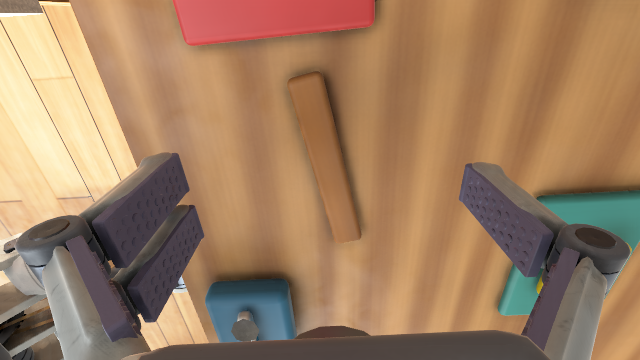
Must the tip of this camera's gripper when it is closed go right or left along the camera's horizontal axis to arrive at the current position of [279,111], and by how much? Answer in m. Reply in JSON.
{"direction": "left", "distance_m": 0.028}

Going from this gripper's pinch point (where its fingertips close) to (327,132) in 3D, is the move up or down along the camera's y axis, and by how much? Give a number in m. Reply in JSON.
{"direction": "up", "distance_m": 0.034}

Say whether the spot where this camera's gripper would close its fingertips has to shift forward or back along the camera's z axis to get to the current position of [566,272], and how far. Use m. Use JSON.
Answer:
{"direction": "back", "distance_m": 0.060}

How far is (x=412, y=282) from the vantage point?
26.3cm

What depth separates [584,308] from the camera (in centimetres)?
6.7

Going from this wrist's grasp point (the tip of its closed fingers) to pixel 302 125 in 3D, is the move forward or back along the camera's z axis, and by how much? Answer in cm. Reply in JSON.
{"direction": "forward", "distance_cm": 5.1}

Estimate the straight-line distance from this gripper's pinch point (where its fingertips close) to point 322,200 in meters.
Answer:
0.081

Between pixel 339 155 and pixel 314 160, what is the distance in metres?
0.017

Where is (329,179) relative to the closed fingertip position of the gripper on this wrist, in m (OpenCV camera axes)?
(0.004, -0.004, 0.070)

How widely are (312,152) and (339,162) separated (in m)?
0.019

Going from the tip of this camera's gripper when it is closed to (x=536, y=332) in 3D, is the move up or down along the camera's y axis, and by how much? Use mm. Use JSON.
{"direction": "down", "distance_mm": 27}

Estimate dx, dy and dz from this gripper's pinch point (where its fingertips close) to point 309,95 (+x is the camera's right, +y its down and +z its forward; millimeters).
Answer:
(-9, -54, 42)

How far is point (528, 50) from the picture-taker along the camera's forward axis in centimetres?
17.1

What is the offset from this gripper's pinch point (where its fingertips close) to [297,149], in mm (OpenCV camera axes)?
(-18, -25, 67)

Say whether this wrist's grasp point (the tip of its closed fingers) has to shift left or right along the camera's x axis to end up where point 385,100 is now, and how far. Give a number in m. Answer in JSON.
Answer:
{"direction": "right", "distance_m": 0.038}

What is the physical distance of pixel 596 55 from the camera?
172 millimetres

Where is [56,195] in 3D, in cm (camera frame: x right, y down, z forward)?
(-94.9, 5.6, 106.2)

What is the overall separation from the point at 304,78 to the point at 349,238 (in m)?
0.123

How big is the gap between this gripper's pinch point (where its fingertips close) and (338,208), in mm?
84

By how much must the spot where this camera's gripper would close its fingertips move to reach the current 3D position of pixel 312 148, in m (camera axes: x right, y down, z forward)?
(-0.008, -0.024, 0.058)
